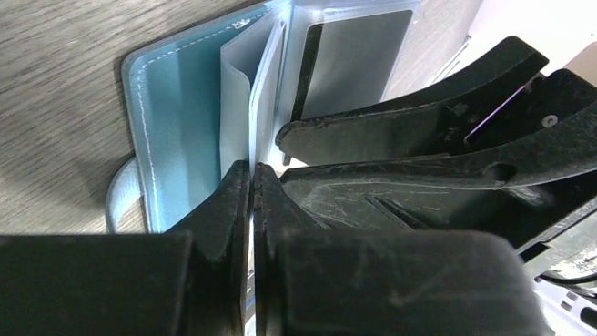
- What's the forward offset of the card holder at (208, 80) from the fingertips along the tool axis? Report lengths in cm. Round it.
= 2
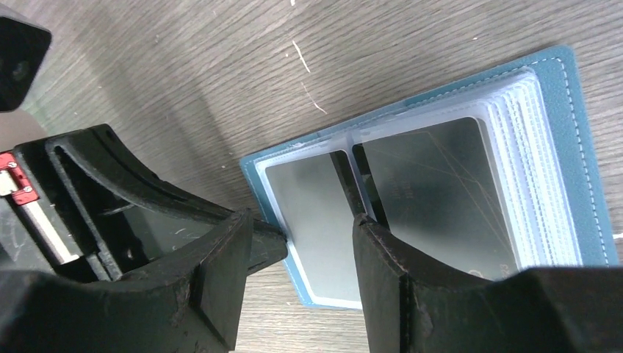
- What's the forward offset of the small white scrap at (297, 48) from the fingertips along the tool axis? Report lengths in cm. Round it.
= 7
